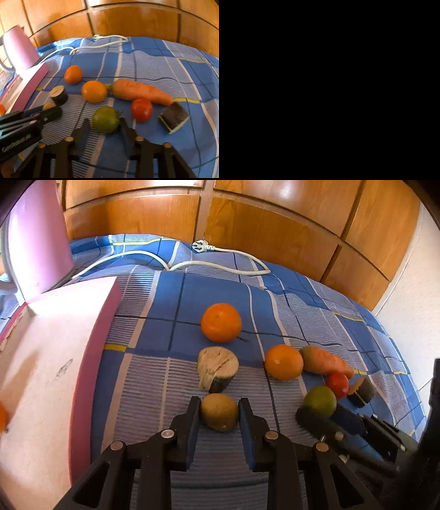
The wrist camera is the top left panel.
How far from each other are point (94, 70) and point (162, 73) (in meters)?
0.151

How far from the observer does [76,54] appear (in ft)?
0.858

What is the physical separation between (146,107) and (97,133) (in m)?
0.069

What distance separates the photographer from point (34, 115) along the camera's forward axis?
0.085 metres

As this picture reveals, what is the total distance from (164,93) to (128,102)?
55 millimetres

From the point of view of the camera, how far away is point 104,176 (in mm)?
70

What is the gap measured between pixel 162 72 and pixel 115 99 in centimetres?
12.2

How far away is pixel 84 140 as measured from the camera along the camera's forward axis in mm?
80

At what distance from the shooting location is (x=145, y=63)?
0.690ft

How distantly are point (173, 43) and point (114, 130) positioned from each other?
1.283 feet

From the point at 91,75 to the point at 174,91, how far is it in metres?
0.168

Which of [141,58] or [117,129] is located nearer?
[117,129]

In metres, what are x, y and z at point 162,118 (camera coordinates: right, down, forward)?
(0.062, 0.033, 0.095)

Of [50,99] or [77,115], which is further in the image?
[50,99]

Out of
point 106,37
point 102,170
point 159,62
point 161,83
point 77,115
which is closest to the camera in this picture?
point 102,170

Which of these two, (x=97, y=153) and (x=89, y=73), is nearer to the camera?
(x=97, y=153)

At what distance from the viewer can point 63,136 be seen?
0.359 ft

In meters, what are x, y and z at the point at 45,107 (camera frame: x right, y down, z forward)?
(-0.105, 0.029, 0.130)

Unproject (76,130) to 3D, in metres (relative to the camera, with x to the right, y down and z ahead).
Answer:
(-0.033, 0.042, 0.087)

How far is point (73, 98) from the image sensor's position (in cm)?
16.1

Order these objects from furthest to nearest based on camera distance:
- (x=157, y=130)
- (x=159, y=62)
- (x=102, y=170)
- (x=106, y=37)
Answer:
(x=106, y=37), (x=159, y=62), (x=157, y=130), (x=102, y=170)

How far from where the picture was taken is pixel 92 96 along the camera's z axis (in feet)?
0.451

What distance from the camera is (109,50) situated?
280mm
